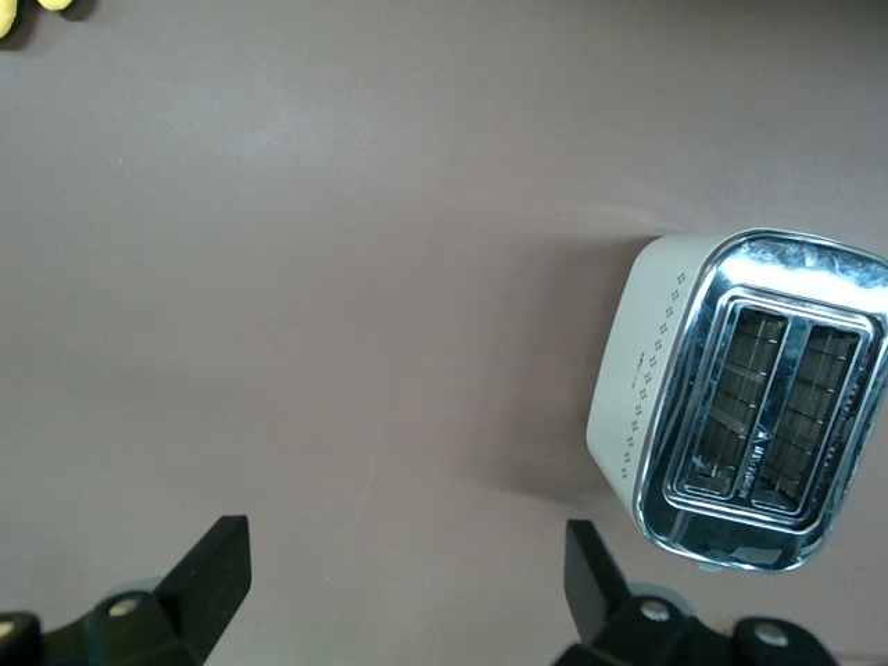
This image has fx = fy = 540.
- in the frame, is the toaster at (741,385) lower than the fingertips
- No.
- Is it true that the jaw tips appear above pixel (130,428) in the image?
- No.
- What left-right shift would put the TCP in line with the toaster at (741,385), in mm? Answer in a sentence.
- The lateral offset of the toaster at (741,385) from the gripper fingertips is 232 mm right.
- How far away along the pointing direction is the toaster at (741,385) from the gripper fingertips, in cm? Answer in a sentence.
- For the fingertips to be even with the toaster at (741,385), the arm must advance 23.2 cm.
